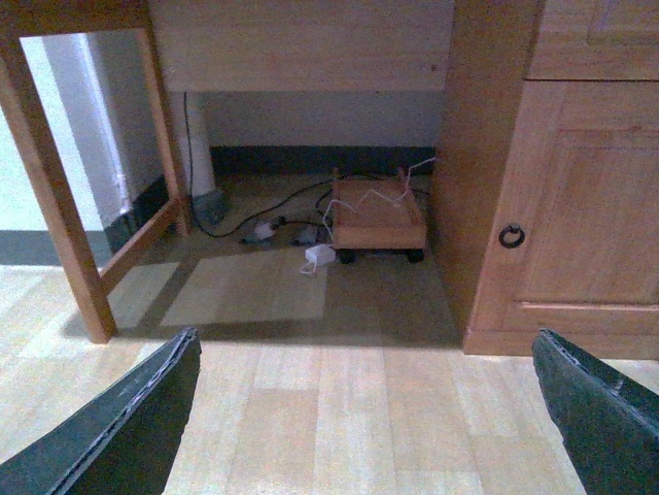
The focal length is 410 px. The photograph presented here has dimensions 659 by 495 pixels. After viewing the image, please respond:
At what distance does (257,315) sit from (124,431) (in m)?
0.899

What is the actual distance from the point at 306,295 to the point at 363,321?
0.538 ft

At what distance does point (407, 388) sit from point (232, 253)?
2.120 ft

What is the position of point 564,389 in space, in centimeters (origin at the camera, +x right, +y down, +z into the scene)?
(5.1, 3.0, 8.8)

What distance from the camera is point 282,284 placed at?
41.33 inches

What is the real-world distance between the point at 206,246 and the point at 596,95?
1.001 meters

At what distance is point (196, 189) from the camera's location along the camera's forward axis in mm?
1317

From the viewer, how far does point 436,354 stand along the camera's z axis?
840 millimetres

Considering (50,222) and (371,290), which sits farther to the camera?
(371,290)

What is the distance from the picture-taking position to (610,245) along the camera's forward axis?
0.703 metres

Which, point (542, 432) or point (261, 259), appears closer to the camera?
point (542, 432)

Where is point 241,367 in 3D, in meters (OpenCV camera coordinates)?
(-0.176, 0.229, 0.815)

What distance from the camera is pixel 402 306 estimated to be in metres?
0.966

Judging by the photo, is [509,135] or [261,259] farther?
[261,259]

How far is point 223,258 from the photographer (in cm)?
116.1

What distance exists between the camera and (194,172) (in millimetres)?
1289

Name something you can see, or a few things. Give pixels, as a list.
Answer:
- ring handle (511, 237)

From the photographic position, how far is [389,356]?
2.745ft
